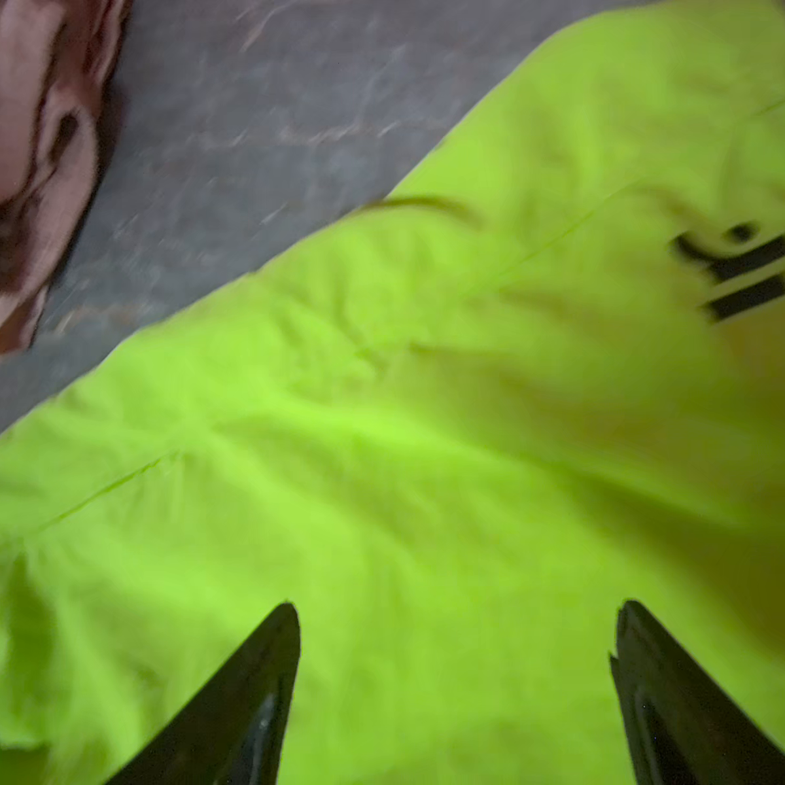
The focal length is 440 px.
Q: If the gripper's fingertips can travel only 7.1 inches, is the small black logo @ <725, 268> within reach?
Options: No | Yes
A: Yes
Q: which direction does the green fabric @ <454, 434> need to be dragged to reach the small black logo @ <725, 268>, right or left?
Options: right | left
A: right
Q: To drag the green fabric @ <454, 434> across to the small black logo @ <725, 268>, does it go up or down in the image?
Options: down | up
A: up
